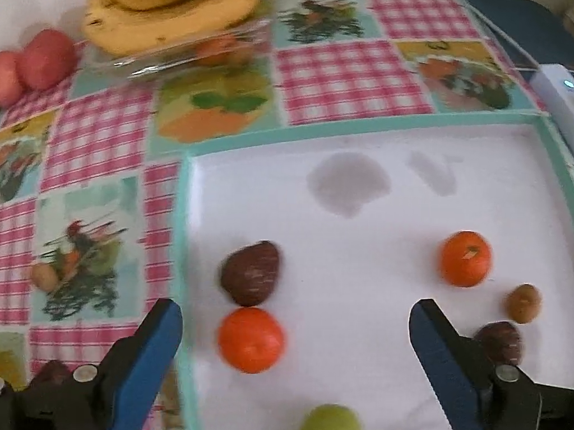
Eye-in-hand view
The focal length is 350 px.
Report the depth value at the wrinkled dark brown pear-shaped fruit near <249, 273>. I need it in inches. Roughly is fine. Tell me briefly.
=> Roughly 8 in from the viewpoint.
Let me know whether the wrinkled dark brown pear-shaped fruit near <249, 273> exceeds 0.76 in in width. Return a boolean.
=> true
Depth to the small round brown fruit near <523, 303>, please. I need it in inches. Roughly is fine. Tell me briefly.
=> Looks like 7 in.
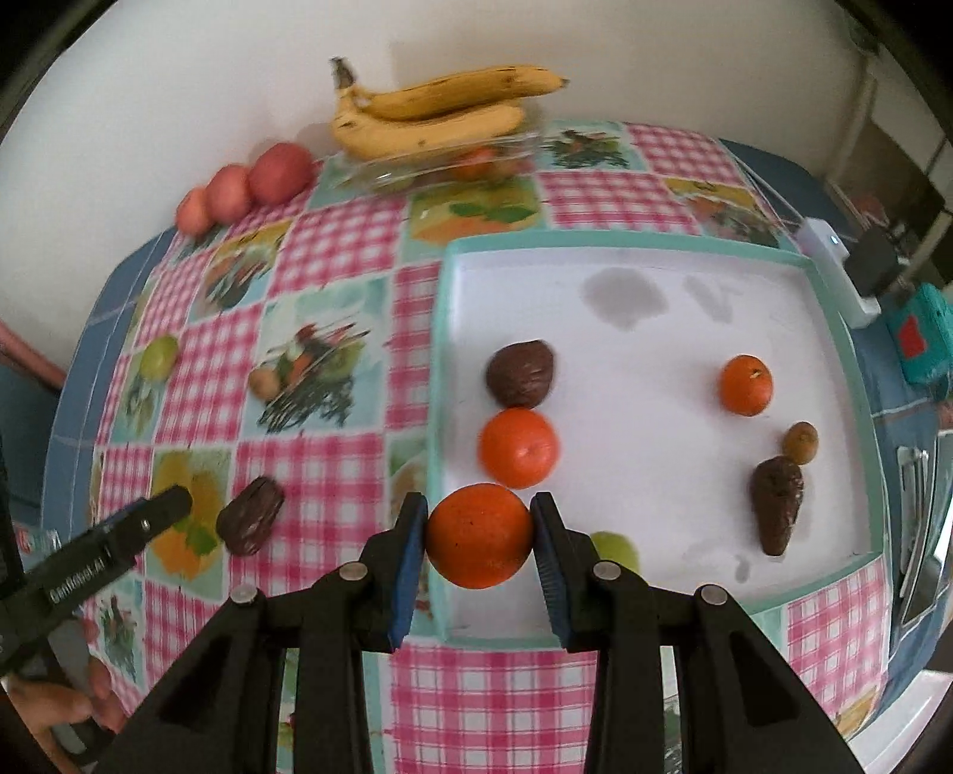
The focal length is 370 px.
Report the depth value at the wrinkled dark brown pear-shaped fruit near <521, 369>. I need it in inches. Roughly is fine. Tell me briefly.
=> Roughly 7 in from the viewpoint.
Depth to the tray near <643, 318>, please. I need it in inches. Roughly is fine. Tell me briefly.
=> Looks like 8 in.
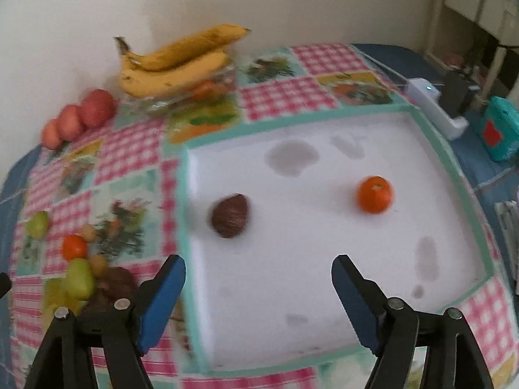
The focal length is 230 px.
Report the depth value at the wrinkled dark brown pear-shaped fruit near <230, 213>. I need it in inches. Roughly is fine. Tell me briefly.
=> Roughly 8 in from the viewpoint.
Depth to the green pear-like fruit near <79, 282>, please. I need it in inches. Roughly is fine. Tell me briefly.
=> Looks like 7 in.
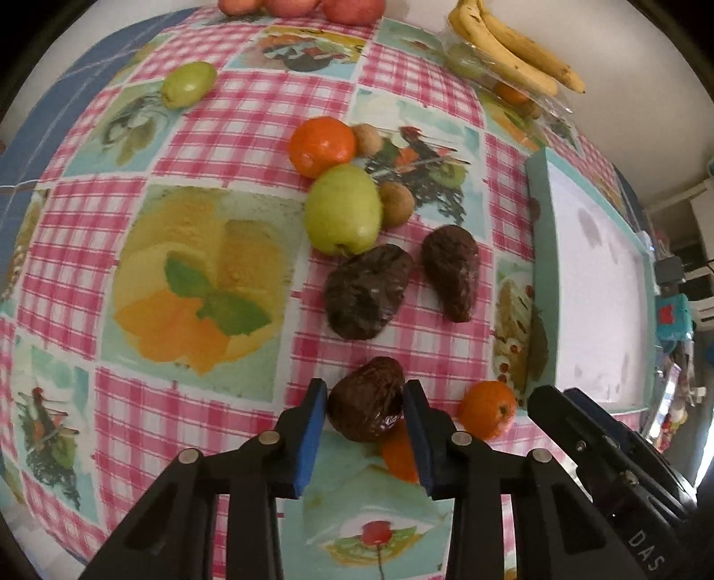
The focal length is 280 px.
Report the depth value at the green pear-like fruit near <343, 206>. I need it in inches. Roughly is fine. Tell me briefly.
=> Roughly 5 in from the viewpoint.
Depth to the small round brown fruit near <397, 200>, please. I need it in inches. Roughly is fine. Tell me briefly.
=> Looks like 5 in.
